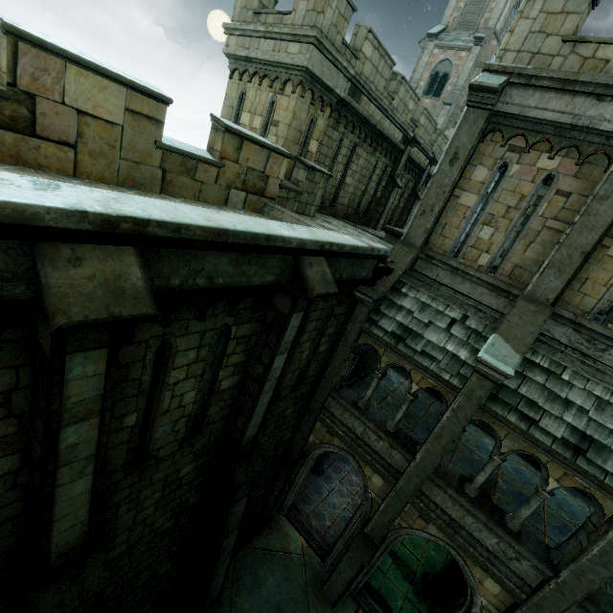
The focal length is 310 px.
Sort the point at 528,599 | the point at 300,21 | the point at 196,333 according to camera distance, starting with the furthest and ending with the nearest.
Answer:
1. the point at 300,21
2. the point at 528,599
3. the point at 196,333

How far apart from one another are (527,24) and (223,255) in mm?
8342

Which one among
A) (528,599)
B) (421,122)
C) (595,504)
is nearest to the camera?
(595,504)

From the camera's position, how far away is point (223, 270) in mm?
3971

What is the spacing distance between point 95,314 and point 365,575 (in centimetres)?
1149

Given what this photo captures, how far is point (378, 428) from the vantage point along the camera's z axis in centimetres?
834

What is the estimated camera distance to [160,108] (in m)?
5.80

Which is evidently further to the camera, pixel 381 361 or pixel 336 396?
pixel 336 396

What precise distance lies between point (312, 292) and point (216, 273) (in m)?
1.51

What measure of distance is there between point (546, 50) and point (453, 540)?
11.1 metres

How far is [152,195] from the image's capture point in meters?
6.26

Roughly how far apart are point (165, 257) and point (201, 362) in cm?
219

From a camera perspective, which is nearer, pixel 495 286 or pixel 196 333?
pixel 196 333

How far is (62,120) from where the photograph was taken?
16.1ft

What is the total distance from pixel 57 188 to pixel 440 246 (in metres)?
8.03

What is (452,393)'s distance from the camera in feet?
24.0

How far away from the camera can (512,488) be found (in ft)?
31.3

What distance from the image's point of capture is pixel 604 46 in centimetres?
590

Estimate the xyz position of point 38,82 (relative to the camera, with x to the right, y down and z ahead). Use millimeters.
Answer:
(-3937, -3289, 4508)

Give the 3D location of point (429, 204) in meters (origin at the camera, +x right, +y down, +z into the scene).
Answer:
(3.22, -2.67, 8.02)

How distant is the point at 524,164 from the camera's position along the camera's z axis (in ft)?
22.9

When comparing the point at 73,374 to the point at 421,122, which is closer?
the point at 73,374

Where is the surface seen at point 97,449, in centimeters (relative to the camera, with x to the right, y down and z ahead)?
(-245, 167, 358)
